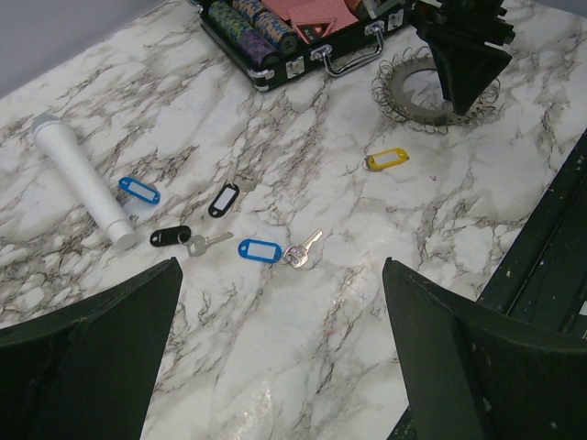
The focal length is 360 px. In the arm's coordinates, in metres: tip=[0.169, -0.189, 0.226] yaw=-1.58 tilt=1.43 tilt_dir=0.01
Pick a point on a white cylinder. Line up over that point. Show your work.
White cylinder: at (53, 137)
Going straight down, the gripper lands at: (306, 366)
Offset right in the picture ~ -0.311 m
Offset up in the picture ~ 0.263 m
Picture right, in the arm's axes = (cos(yaw), sin(yaw)) = (cos(-1.58), sin(-1.58)) = (-0.009, -1.000)
Picture up, in the arm's axes = (-sin(yaw), cos(yaw)) = (1.000, -0.009)
Move = offset right * picture right + offset up * picture up = -0.311 * (-0.009, -1.000) + 0.263 * (1.000, -0.009) = (0.266, 0.309) m
Target = tip + move = (0.169, -0.189) + (0.266, 0.309) = (0.435, 0.120) m
Length of the move = sqrt(0.266**2 + 0.309**2) = 0.408 m
Lined up before moving (within 0.02 m)? 0.408 >= 0.02, so no
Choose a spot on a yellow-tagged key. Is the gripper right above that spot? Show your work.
Yellow-tagged key: at (386, 159)
Going straight down, the gripper lands at: (306, 366)
Offset right in the picture ~ 0.102 m
Offset up in the picture ~ 0.235 m
Picture right, in the arm's axes = (cos(yaw), sin(yaw)) = (cos(-1.58), sin(-1.58)) = (-0.009, -1.000)
Picture up, in the arm's axes = (-sin(yaw), cos(yaw)) = (1.000, -0.009)
Move = offset right * picture right + offset up * picture up = 0.102 * (-0.009, -1.000) + 0.235 * (1.000, -0.009) = (0.234, -0.104) m
Target = tip + move = (0.169, -0.189) + (0.234, -0.104) = (0.403, -0.293) m
Length of the move = sqrt(0.234**2 + (-0.104)**2) = 0.256 m
Lined up (within 0.02 m)? 0.256 >= 0.02, so no
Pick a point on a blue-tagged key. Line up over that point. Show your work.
Blue-tagged key: at (251, 249)
Going straight down, the gripper lands at: (306, 366)
Offset right in the picture ~ -0.058 m
Offset up in the picture ~ 0.119 m
Picture right, in the arm's axes = (cos(yaw), sin(yaw)) = (cos(-1.58), sin(-1.58)) = (-0.009, -1.000)
Picture up, in the arm's axes = (-sin(yaw), cos(yaw)) = (1.000, -0.009)
Move = offset right * picture right + offset up * picture up = -0.058 * (-0.009, -1.000) + 0.119 * (1.000, -0.009) = (0.120, 0.057) m
Target = tip + move = (0.169, -0.189) + (0.120, 0.057) = (0.289, -0.132) m
Length of the move = sqrt(0.120**2 + 0.057**2) = 0.133 m
Lined up before moving (within 0.02 m)? 0.133 >= 0.02, so no
